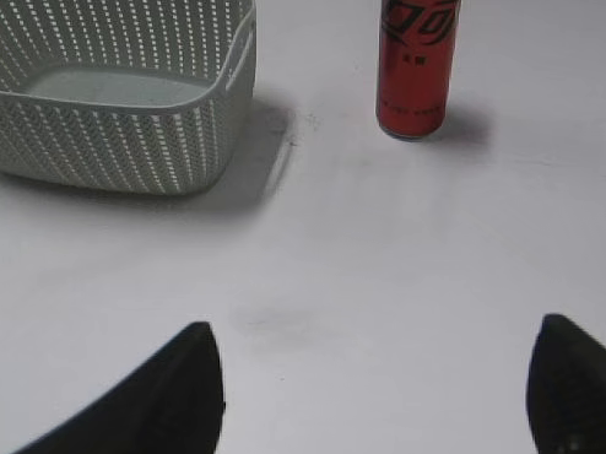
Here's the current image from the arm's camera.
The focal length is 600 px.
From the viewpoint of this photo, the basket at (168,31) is 0.472 m away.
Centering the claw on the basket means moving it 0.156 m left and 0.027 m up.
